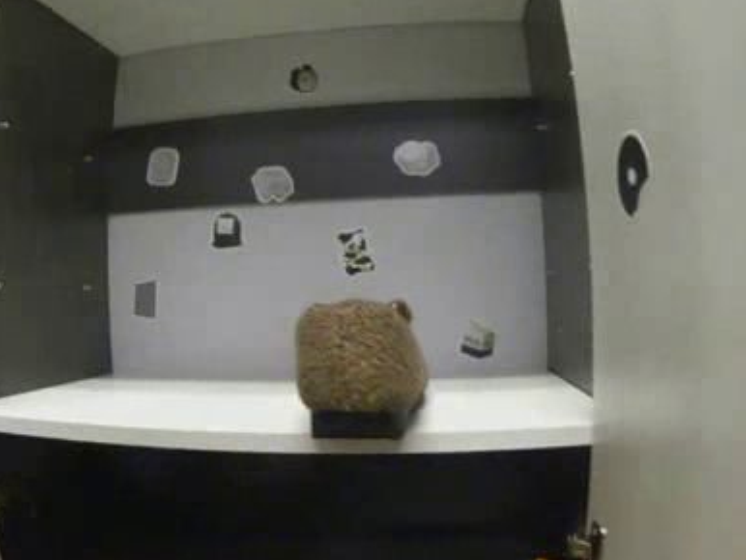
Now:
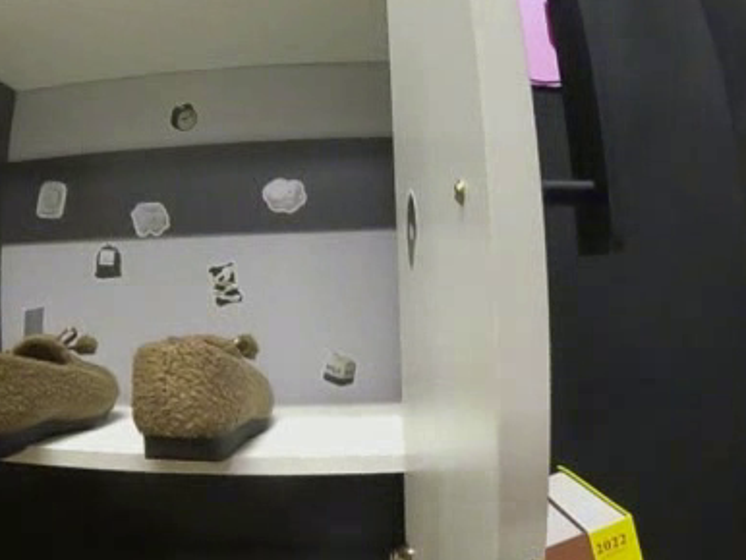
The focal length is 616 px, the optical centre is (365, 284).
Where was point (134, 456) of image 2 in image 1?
[291, 436]
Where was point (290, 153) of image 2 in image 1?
[421, 114]
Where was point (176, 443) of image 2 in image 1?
[352, 418]
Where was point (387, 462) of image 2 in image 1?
[568, 434]
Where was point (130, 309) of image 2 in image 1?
[252, 280]
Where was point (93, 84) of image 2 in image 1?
[202, 48]
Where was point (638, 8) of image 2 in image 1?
out of view
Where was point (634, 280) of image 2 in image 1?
out of view
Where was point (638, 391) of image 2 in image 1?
out of view
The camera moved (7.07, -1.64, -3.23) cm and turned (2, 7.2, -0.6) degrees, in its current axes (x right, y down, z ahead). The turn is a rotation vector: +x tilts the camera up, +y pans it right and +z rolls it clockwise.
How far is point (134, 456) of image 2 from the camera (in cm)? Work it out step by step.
Same point in image 1: (291, 436)
Lens distortion: too large to triangulate
Estimated depth ≈ 41.3 cm
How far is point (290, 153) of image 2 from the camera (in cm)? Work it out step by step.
Same point in image 1: (421, 114)
Lens distortion: too large to triangulate
Estimated depth ≈ 74.7 cm
